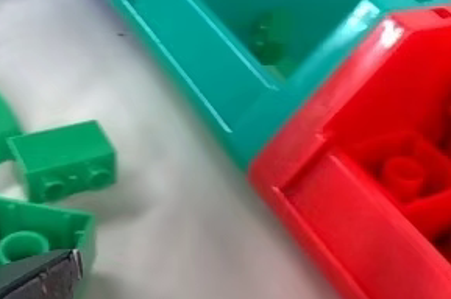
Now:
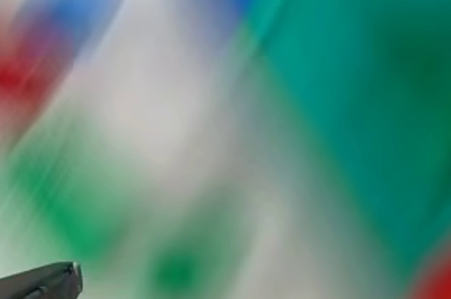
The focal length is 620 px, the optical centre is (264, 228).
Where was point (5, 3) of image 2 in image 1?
out of view
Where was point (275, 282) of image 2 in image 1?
[141, 186]
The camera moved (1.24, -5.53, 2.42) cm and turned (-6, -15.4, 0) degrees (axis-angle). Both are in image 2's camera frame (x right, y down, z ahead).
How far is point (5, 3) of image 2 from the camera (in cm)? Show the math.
Same point in image 1: out of view, so can't triangulate
Depth by eye ≈ 29.5 cm
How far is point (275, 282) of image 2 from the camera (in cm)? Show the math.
Same point in image 1: (141, 186)
Lens distortion: small
Corrected for the turn = (141, 186) rotated by (6, 15.4, 0) degrees = (309, 121)
Shift in y = 121 - 282 = -161 px
Pixels from centre = 121 - 228 = -107 px
Depth = (focal length × move down - pixels from centre × move ahead) / shift = (620 × (-5.53) - (-107) × 2.42) / (-161) = (-3428.6 - (-258.94)) / (-161) = -3169.66 / (-161) = 19.7 cm
